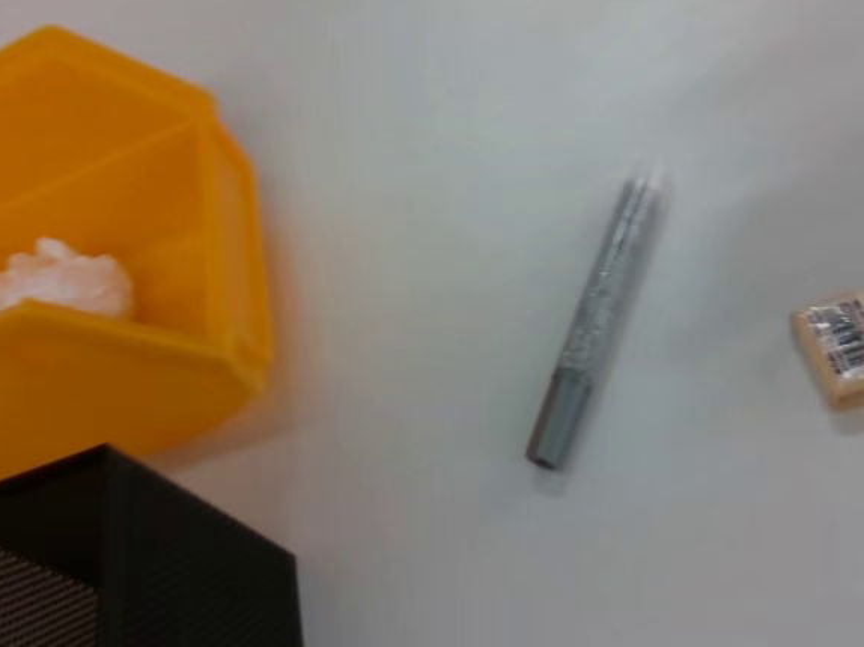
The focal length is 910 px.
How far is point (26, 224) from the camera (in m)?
0.409
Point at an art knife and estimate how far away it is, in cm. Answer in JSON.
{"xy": [595, 324], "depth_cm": 31.1}
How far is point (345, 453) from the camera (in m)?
0.339
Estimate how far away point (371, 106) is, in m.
0.427
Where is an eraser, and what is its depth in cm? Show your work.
Location: (833, 346)
Endpoints: (827, 301), (827, 403)
Apparent size = 403 - 301 = 102 px
Physical size ~ 3.1 cm
Distance from the camera = focal length * physical size / apparent size = 910 * 3.1 / 102 = 27.7 cm
